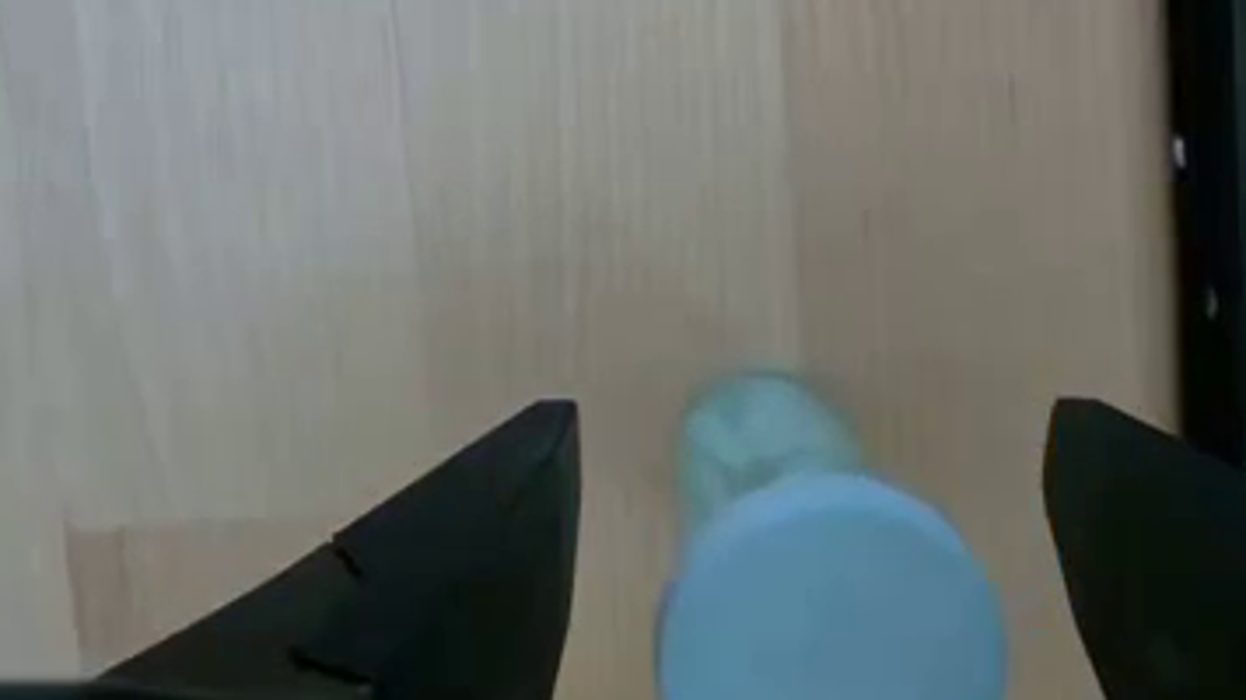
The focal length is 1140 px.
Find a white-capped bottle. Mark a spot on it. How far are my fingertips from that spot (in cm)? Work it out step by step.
Where the fingertips would meet: at (807, 460), depth ≈ 11.0 cm
White-capped bottle: at (817, 621), depth ≈ 8.3 cm
Forward = object depth - fingertip depth = 8.3 - 11.0 = -2.7 cm
Right of the fingertips ≈ -0.2 cm
Down from the fingertips ≈ 0.7 cm
Straight-line distance = √(forward² + right² + down²) = √((-2.7)² + (-0.2)² + 0.7²) = 2.8 cm
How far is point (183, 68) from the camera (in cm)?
13.8
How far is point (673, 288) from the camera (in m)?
0.144
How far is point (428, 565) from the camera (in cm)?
7.1
